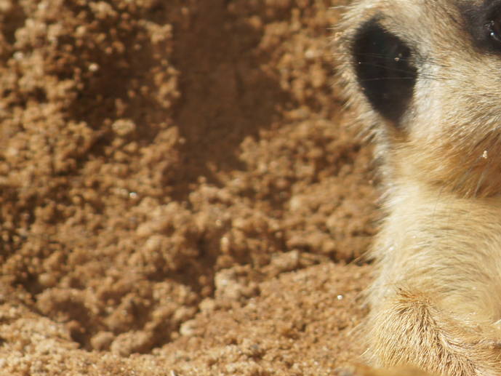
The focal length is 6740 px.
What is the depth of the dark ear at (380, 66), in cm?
139.3
